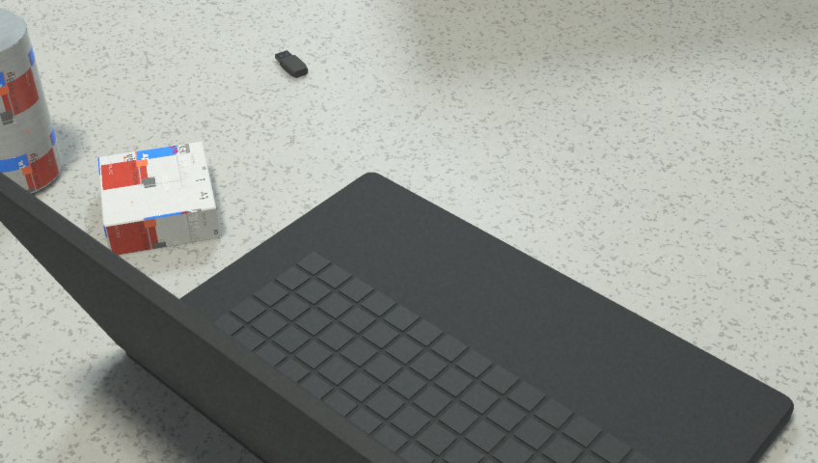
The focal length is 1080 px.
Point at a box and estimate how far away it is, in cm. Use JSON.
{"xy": [157, 199], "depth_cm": 72.6}
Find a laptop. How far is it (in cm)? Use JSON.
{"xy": [409, 344], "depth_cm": 64.3}
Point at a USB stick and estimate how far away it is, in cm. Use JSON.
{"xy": [291, 64], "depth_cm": 89.0}
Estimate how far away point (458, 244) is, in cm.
71.3
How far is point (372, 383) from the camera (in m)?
0.620
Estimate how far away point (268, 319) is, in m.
0.659
